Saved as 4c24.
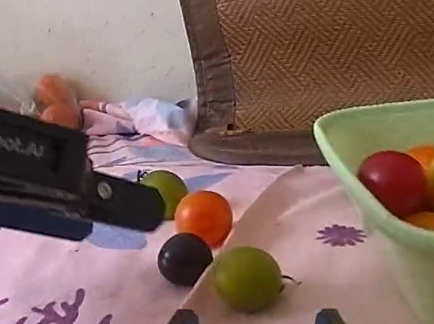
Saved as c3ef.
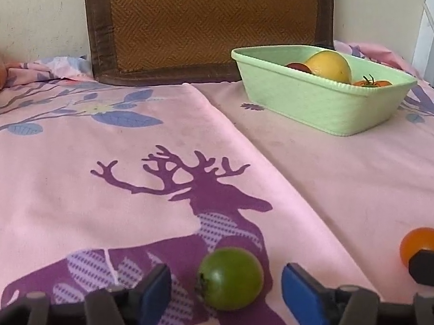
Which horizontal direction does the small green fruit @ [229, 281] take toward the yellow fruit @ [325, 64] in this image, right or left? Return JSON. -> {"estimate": "right"}
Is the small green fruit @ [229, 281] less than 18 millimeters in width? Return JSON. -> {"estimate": false}
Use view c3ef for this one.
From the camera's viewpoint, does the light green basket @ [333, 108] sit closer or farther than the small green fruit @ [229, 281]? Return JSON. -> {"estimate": "farther"}
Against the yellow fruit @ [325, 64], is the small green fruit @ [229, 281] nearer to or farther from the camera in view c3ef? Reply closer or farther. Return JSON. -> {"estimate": "closer"}
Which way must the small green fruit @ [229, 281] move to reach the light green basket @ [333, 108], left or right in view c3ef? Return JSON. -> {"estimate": "right"}
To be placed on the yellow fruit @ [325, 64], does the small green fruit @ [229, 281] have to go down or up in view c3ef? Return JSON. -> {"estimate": "up"}
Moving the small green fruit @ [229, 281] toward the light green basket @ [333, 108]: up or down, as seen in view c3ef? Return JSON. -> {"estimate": "up"}
